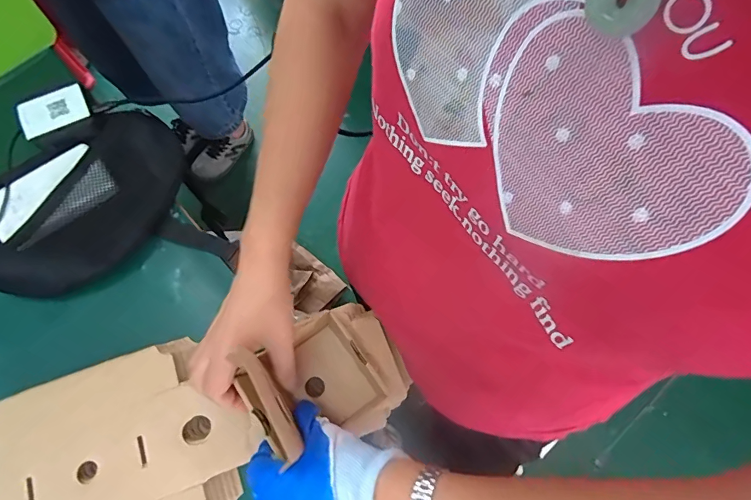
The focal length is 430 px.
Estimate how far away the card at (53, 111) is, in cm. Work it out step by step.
Edges: (19, 124), (85, 98)
True size: about 8.9 cm
Size in the image = sqrt((85 - 19)^2 + (124 - 98)^2) = 71 px
Distance = focal length * true size / size in the image = 430 * 8.9 / 71 = 53.9 cm
